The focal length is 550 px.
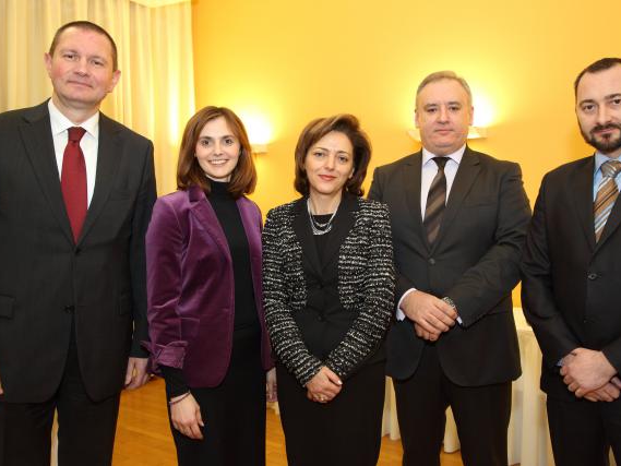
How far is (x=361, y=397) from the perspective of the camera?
73.6 inches

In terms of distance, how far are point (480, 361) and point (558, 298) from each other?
1.19 feet

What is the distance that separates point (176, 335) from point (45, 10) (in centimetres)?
398

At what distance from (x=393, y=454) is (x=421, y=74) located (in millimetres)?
2970

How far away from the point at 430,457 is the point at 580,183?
118cm

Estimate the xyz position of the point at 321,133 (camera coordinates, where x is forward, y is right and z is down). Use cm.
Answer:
(198, 4, -36)

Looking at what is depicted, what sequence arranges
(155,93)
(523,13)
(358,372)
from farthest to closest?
(155,93)
(523,13)
(358,372)

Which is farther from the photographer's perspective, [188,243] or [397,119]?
[397,119]

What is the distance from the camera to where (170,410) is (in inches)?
75.3

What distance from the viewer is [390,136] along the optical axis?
191 inches

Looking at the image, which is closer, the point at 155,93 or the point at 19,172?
the point at 19,172

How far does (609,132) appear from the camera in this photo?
1.88 metres

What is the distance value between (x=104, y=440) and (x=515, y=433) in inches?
93.8

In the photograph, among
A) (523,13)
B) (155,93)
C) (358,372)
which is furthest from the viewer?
(155,93)

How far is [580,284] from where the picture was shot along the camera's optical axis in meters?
1.88

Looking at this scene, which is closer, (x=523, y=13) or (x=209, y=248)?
(x=209, y=248)

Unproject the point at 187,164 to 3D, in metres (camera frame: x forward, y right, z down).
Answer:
(2.03, -0.46, -0.25)

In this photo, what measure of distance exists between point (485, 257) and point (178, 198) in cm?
117

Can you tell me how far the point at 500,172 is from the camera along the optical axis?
2.21m

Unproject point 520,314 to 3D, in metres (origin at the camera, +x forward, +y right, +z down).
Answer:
(3.58, 1.36, 0.53)

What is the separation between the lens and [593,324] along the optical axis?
6.07 feet

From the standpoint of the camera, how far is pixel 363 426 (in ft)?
6.12

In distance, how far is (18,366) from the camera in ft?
6.10
